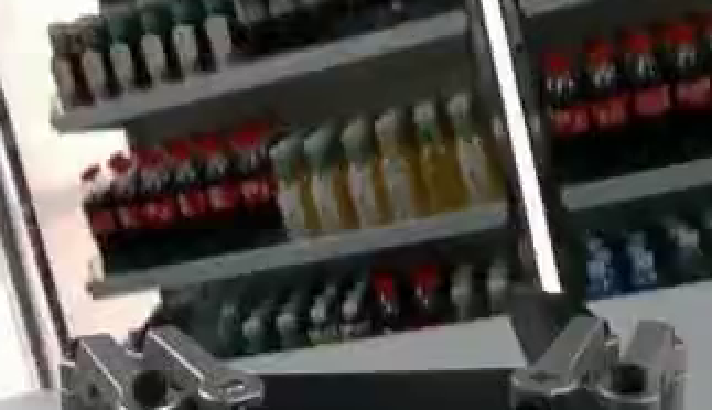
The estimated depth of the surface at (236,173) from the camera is 147 cm.
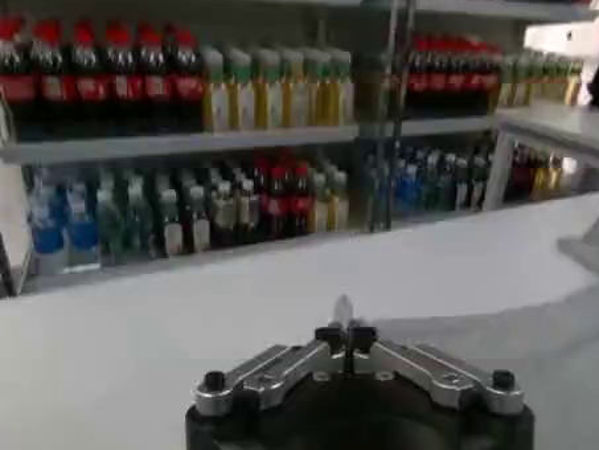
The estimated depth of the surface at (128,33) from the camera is 107 cm.
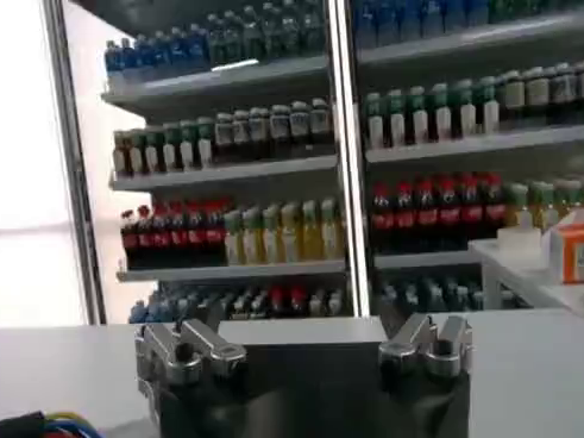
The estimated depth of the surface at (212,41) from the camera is 146 cm.
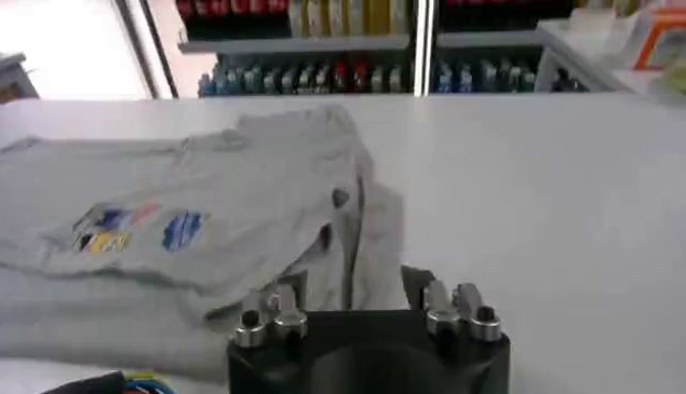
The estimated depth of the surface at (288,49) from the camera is 134 cm.
